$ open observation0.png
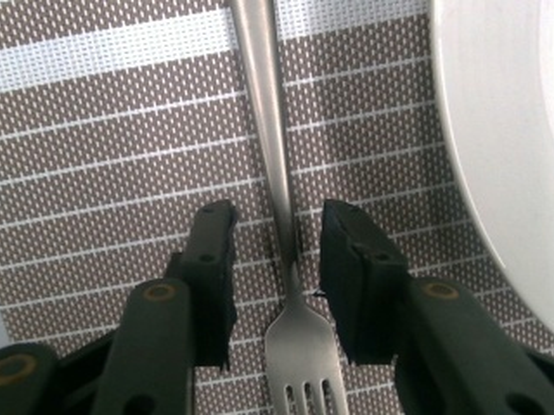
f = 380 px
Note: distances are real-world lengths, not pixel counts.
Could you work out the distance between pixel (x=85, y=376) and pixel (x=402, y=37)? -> Around 4.5 inches, point to point.
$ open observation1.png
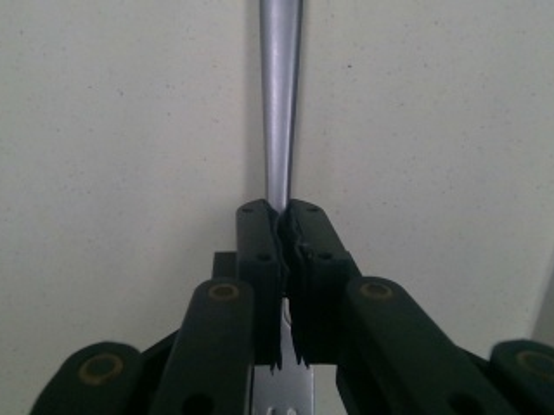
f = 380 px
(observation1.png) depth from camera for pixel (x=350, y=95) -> 4.5 inches, roughly.
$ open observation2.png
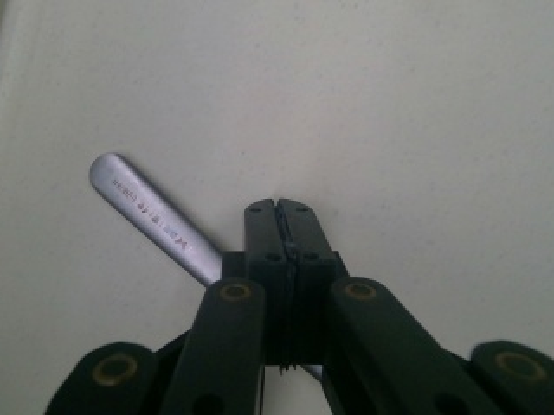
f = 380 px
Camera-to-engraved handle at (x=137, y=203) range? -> About 4.4 inches from the camera.
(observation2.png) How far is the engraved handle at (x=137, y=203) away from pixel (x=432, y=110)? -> Straight line: 3.6 inches.
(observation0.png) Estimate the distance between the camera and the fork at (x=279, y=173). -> The depth is 4.3 inches.
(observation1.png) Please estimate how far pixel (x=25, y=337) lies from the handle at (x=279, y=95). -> It comes to 4.1 inches.
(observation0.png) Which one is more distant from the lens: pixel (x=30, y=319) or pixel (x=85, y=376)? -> I'd go with pixel (x=30, y=319).
